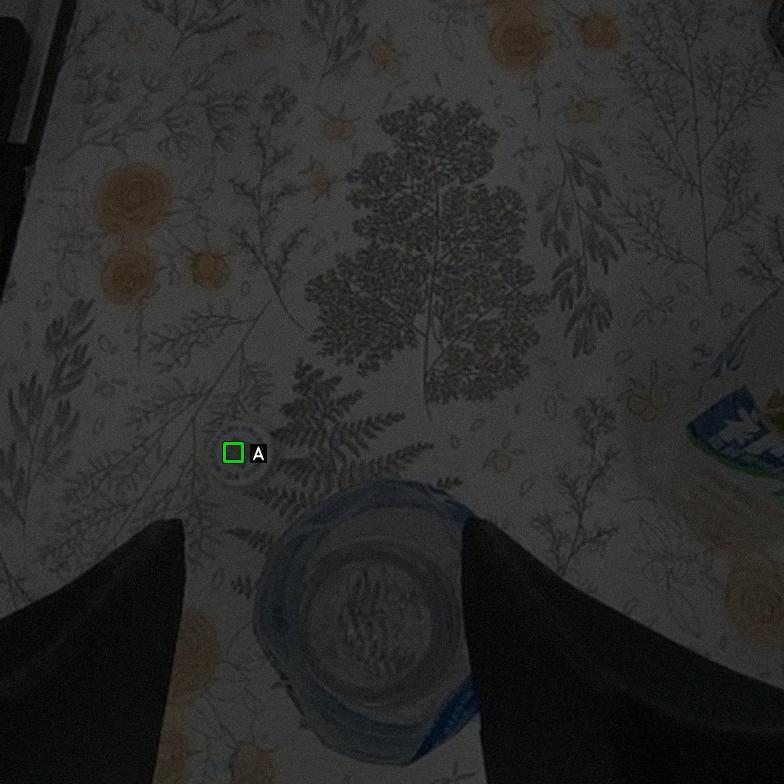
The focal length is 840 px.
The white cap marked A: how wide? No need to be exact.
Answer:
I'd put it at 3 cm.
